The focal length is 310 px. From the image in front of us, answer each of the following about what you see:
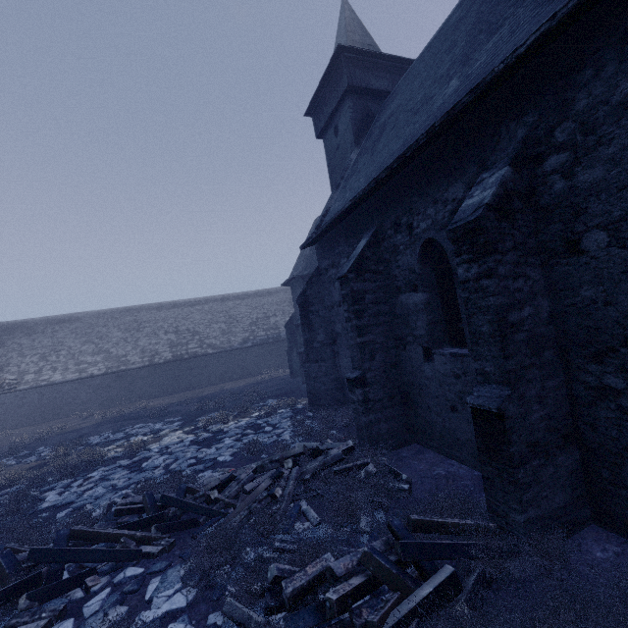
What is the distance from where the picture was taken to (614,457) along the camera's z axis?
4492mm

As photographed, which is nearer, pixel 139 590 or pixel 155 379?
pixel 139 590

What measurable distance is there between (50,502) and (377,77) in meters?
20.1

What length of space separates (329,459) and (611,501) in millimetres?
5069

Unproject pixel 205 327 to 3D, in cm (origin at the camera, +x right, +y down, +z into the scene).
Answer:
(-1104, 135, 3197)

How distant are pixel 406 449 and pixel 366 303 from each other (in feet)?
13.6

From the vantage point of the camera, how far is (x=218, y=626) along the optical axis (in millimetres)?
4211

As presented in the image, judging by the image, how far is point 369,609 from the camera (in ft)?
12.2

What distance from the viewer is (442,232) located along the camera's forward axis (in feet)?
22.5

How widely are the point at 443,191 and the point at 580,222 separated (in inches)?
109

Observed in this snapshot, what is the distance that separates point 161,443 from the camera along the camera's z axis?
13.0 meters

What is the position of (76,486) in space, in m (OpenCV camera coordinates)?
(-7.66, 5.54, 10.10)

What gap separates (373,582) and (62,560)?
5.62 m

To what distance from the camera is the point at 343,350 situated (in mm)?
12469

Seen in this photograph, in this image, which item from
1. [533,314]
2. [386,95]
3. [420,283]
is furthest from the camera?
[386,95]

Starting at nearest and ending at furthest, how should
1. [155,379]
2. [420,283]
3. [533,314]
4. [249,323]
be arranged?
[533,314], [420,283], [155,379], [249,323]

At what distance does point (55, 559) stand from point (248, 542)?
3.51 meters

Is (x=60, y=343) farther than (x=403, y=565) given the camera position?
Yes

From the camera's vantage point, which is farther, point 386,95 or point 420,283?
point 386,95

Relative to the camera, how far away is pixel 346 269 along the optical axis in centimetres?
884

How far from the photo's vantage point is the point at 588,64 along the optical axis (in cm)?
412

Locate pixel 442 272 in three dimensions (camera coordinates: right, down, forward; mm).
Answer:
(3076, -1002, 7543)

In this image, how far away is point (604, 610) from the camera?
3.18 meters
